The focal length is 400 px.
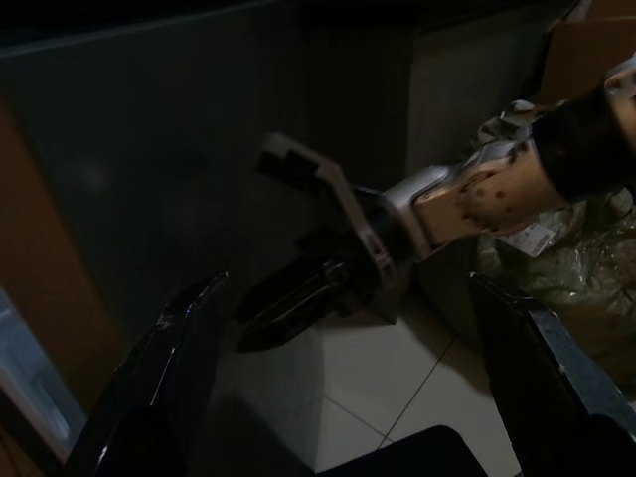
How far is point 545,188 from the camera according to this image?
252 mm

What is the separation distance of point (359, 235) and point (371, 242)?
0.034 ft

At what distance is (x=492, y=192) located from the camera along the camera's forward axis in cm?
27.1

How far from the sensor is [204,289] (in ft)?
0.306

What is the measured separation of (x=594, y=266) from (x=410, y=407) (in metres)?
0.497

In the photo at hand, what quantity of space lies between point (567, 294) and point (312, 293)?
0.751 m

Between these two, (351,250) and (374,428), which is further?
(374,428)

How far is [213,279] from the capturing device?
98mm

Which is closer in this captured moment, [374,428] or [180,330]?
[180,330]

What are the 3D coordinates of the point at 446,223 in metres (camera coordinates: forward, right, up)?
(0.295, 0.090, 0.010)

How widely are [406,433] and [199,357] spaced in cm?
91.5

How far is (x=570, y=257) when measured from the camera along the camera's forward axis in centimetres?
82.0

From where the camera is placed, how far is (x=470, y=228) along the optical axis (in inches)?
11.51

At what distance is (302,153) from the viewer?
26.2 cm

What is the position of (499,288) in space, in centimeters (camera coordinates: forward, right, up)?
(9.6, 4.2, -1.2)

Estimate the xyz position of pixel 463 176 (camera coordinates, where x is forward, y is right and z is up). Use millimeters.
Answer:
(282, 98, 43)

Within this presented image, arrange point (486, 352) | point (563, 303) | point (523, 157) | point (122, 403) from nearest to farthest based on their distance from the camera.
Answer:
1. point (122, 403)
2. point (486, 352)
3. point (523, 157)
4. point (563, 303)

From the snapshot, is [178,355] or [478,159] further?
[478,159]

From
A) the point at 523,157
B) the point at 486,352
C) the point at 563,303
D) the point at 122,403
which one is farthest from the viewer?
the point at 563,303

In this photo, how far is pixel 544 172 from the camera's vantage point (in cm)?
25.0

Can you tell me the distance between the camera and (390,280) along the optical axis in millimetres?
286

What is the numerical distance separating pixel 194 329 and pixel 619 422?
76mm
